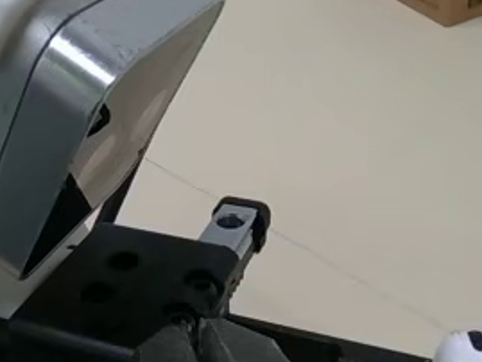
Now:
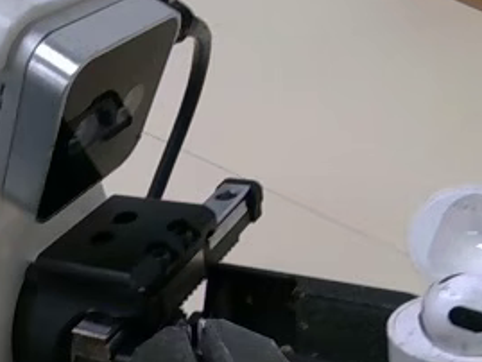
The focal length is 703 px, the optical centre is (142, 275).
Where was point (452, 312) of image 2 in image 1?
moved
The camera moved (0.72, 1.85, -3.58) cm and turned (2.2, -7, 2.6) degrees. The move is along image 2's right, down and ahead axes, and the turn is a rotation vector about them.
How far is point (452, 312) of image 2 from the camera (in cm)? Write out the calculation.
In image 1: it moved, so can't triangulate
Depth ≈ 12.0 cm
